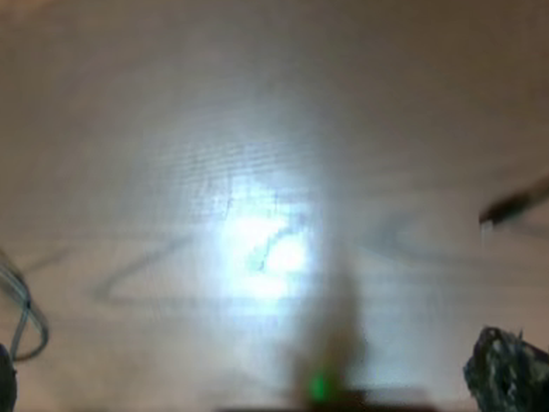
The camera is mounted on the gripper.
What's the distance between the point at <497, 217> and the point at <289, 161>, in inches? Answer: My estimate is 5.4in.
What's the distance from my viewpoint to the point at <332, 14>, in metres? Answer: Its depth is about 0.262m.
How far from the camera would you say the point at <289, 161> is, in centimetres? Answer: 30.4cm or so.
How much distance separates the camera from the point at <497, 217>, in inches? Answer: I'd estimate 12.1in.
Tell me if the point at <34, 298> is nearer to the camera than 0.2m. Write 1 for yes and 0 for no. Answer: 0
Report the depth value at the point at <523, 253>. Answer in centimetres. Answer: Approximately 31.8cm.
